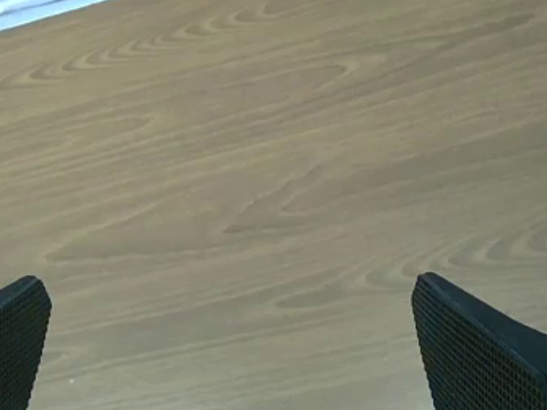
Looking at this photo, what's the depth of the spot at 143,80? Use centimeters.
About 50.5 cm
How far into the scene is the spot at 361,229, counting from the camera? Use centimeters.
About 41.2 cm
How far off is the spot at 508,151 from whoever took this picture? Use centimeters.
About 41.5 cm
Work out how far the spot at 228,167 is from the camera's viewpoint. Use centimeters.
About 45.2 cm
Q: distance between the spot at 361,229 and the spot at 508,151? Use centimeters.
About 10.7 cm
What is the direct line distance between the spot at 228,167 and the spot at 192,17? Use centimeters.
About 15.0 cm
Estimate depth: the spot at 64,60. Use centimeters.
About 53.2 cm
